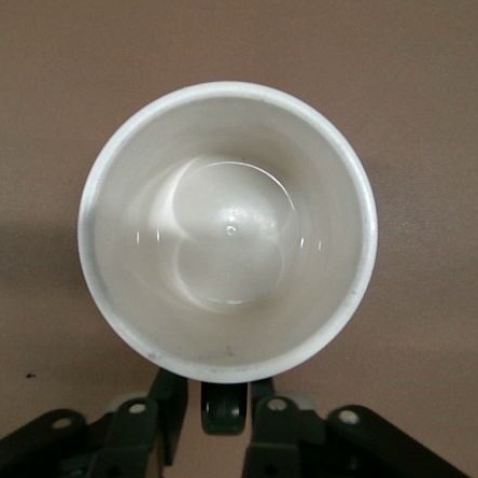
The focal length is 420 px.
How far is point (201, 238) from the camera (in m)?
0.197
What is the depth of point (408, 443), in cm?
9.9
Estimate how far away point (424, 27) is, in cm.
22.2
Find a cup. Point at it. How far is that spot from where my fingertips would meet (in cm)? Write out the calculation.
Where the fingertips would meet: at (217, 373), depth ≈ 16.4 cm
Cup: at (226, 230), depth ≈ 19.7 cm
Forward = object depth - fingertip depth = 19.7 - 16.4 = 3.3 cm
Right of the fingertips ≈ 0.2 cm
Down from the fingertips ≈ -5.5 cm
Total distance = √(forward² + right² + down²) = √(3.3² + 0.2² + (-5.5)²) = 6.4 cm
